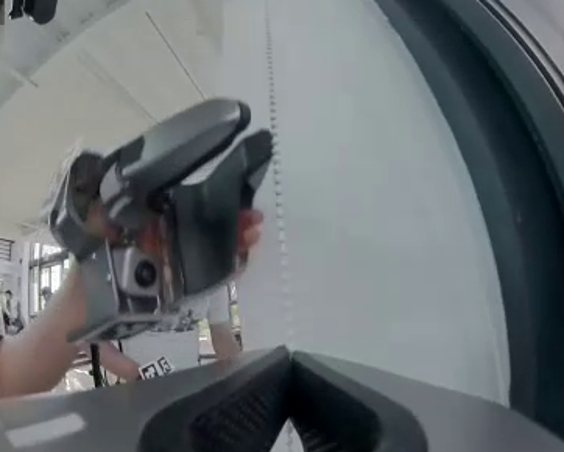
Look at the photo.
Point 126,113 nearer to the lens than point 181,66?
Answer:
no
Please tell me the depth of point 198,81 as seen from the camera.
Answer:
approx. 1.79 m
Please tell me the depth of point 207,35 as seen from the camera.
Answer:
approx. 1.40 m
